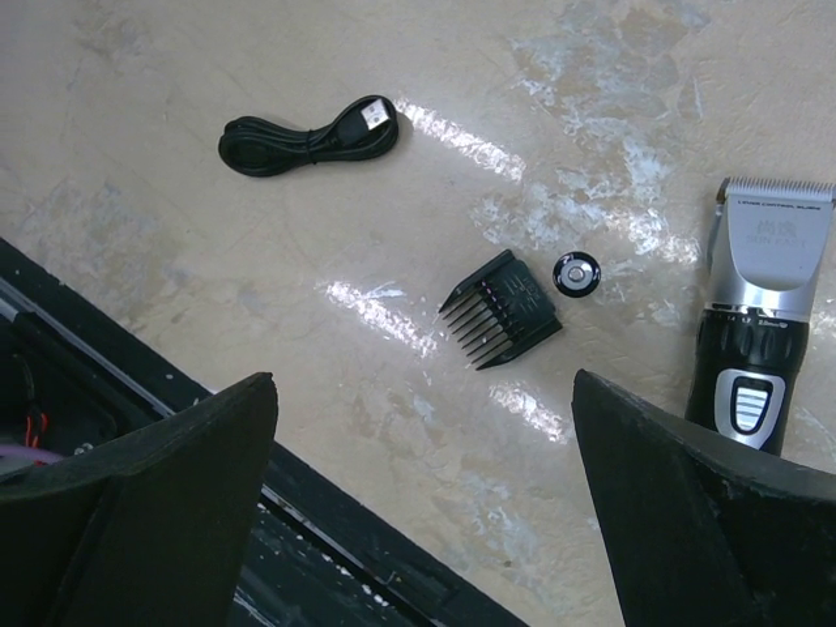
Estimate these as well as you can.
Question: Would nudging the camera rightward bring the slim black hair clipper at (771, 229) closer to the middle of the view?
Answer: yes

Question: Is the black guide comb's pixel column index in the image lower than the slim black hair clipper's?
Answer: yes

